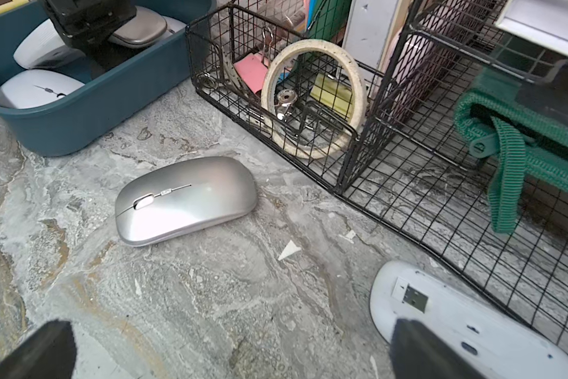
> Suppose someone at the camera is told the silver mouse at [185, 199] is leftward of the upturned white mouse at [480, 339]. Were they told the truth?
yes
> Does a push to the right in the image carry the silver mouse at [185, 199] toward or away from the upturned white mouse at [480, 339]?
toward
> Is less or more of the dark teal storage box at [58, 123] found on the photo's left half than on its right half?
more
